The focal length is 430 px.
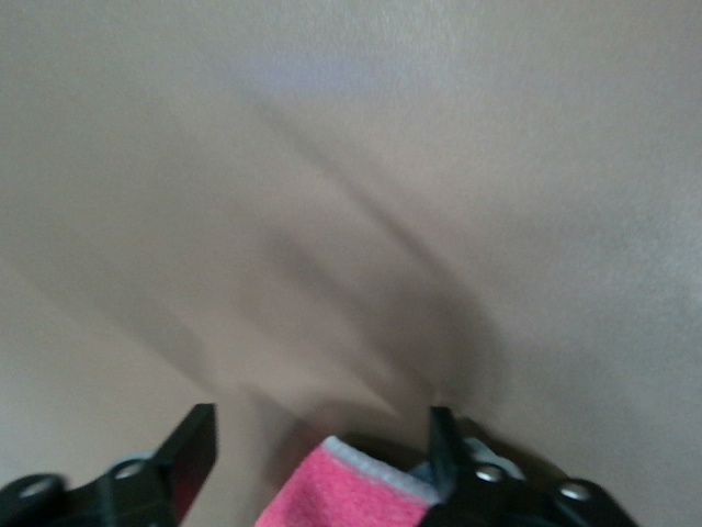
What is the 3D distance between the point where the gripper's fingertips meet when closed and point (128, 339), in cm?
8.9

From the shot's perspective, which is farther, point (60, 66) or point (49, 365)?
point (49, 365)

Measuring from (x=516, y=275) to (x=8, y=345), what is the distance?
219mm

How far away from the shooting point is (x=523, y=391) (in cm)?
14.7

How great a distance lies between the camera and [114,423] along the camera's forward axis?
0.628 ft

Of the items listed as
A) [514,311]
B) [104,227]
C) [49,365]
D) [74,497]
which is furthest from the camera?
[49,365]

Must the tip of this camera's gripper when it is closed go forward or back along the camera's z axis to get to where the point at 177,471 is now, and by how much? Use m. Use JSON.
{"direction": "back", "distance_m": 0.045}

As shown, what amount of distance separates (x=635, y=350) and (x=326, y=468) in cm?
11.2

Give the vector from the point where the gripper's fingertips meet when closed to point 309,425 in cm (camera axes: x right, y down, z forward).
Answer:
(-0.7, 0.4, 0.6)

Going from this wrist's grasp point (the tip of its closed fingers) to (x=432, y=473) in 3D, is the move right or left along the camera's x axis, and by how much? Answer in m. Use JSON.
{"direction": "right", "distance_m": 0.037}

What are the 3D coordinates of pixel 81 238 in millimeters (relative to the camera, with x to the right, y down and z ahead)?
(-108, -11, 168)

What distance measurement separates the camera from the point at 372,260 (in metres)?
0.145

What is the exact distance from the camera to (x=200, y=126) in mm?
145

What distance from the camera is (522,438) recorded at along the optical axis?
15.2cm

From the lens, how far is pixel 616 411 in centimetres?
14.1

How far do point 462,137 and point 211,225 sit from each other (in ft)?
0.302

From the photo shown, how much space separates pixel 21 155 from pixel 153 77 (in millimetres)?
67

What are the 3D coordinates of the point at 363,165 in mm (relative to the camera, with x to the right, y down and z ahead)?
(3, -32, 137)

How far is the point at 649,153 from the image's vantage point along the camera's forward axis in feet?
0.391

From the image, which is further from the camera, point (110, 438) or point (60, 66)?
point (110, 438)

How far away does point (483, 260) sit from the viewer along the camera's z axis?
0.452 feet

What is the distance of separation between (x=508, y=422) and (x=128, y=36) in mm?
186

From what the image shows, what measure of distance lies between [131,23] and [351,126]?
0.082 m

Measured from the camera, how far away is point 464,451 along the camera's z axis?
11.9cm

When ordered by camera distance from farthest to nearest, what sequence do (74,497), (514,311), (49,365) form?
(49,365) → (514,311) → (74,497)

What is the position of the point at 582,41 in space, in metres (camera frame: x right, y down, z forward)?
(0.063, -0.061, 0.115)

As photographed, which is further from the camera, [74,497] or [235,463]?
[235,463]
